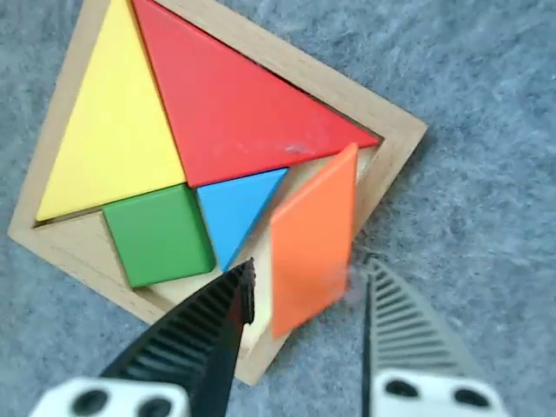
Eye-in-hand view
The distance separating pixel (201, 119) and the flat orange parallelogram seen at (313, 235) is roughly 5.6 cm.
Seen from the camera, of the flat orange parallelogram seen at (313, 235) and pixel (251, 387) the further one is pixel (251, 387).
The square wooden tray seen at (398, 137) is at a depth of 12.5 cm.
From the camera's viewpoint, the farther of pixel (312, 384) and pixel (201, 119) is pixel (312, 384).
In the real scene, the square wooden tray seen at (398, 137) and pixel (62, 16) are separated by 12.8 cm, point to point.
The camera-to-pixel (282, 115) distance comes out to 12.9 cm.
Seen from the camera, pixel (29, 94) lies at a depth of 15.4 cm.
